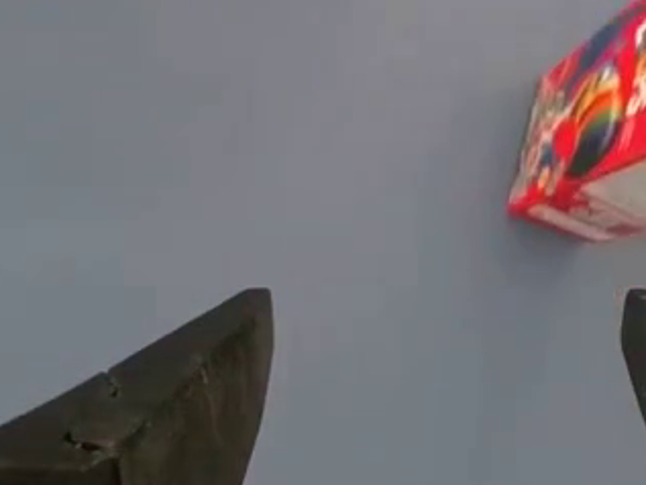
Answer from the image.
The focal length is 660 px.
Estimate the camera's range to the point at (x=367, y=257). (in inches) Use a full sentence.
The point at (x=367, y=257) is at a depth of 10.7 in.
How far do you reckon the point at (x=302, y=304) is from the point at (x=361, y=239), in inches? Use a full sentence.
The direct distance between the point at (x=302, y=304) and the point at (x=361, y=239) works out to 1.4 in.
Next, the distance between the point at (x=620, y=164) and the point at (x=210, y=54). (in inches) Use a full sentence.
The actual distance between the point at (x=620, y=164) and the point at (x=210, y=54) is close to 6.5 in.
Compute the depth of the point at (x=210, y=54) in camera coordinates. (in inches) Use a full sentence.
The camera sees the point at (x=210, y=54) at a depth of 10.6 in.
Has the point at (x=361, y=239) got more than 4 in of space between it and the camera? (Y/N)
Y.
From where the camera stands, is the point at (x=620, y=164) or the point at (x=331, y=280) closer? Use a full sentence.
Looking at the point at (x=620, y=164) and the point at (x=331, y=280), what sits nearer the lens is the point at (x=620, y=164).
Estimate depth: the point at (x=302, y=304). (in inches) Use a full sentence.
From the lens, the point at (x=302, y=304) is about 10.4 in away.
